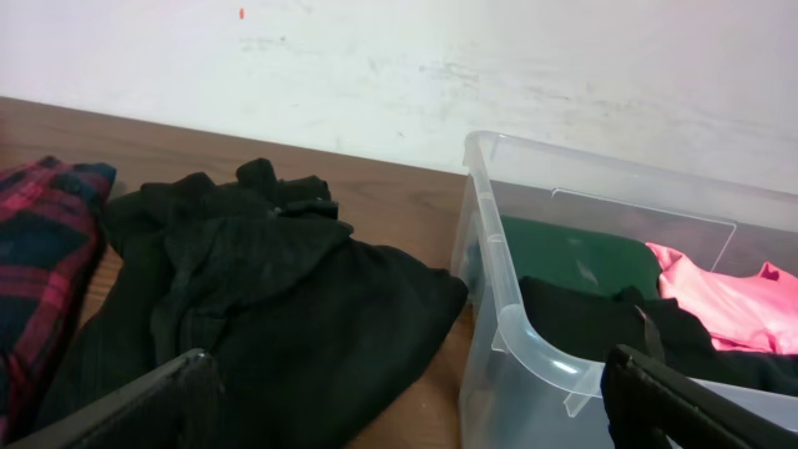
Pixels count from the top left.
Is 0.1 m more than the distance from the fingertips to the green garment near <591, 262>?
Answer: No.
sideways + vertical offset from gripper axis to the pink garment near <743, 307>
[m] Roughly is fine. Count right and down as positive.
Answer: (0.30, 0.15)
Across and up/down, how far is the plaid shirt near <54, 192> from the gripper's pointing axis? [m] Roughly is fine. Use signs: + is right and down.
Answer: (-0.28, 0.05)
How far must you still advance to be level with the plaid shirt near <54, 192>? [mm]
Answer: 228
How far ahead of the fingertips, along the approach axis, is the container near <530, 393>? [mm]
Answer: 57
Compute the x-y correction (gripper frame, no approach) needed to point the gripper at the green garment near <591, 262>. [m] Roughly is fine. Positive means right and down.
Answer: (0.16, 0.10)
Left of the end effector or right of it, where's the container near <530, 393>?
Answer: right
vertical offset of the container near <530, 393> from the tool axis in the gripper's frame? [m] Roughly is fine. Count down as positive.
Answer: 0.07
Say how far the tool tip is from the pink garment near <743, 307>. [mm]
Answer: 397
